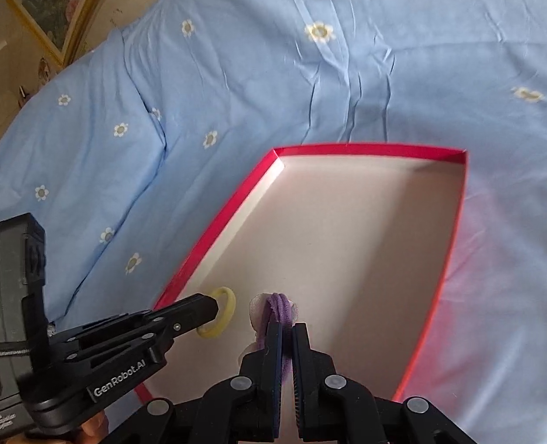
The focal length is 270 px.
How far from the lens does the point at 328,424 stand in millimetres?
58

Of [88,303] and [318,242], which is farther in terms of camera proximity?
[88,303]

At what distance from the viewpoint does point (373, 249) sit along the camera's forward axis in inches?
7.26

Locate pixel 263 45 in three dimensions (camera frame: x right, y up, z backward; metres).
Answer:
(-0.021, 0.336, -0.426)

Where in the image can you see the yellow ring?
(224, 314)

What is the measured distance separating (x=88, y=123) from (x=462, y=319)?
0.940 m

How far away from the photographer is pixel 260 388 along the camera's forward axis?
7.3cm

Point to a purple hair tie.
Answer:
(278, 306)

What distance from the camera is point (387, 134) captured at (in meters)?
0.274

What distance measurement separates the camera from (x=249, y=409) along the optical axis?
65mm

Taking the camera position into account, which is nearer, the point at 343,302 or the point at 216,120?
the point at 343,302

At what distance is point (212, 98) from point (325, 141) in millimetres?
341

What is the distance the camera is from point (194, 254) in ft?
0.828

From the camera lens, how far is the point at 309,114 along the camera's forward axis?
41.2 cm

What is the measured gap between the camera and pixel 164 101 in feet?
2.170

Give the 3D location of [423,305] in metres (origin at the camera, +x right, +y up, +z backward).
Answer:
(0.090, -0.048, -0.137)

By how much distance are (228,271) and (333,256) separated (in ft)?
0.340

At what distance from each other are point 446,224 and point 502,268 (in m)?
0.053

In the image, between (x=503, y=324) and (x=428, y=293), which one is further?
(x=428, y=293)
